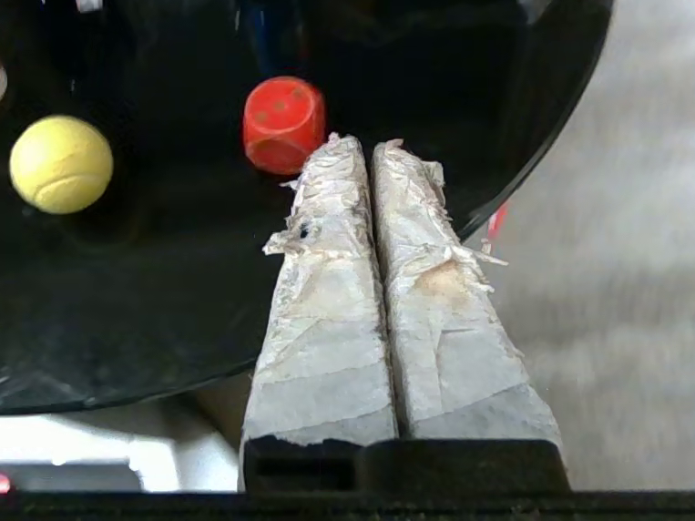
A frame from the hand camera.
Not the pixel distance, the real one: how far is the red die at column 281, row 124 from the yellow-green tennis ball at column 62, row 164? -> A string stretched from the red die at column 281, row 124 to the yellow-green tennis ball at column 62, row 164 would measure 14.4 cm.
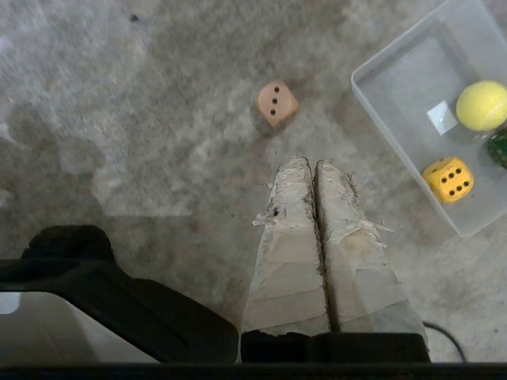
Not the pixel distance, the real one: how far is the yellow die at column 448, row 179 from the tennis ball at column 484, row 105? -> A string stretched from the yellow die at column 448, row 179 to the tennis ball at column 484, row 105 would measure 10.4 cm.
